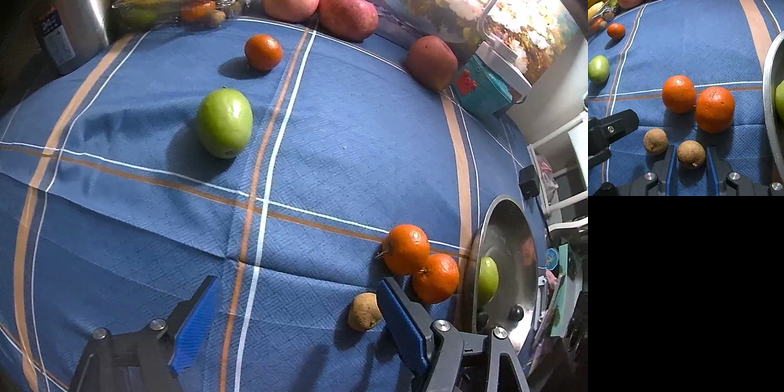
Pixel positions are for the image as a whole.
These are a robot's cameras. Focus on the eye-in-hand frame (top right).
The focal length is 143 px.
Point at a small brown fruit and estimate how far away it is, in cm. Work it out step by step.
Pixel: (691, 154)
Edges: (679, 160), (703, 148)
Apparent size = √((703 - 679)² + (160 - 148)²) = 27 px
Physical size ≈ 2.4 cm
Depth = focal length × physical size / apparent size = 143 × 2.4 / 27 = 12.7 cm
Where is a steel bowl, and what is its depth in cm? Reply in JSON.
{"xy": [767, 83], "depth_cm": 10.6}
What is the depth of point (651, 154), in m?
0.13
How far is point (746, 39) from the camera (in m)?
0.15
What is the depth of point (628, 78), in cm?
18.7
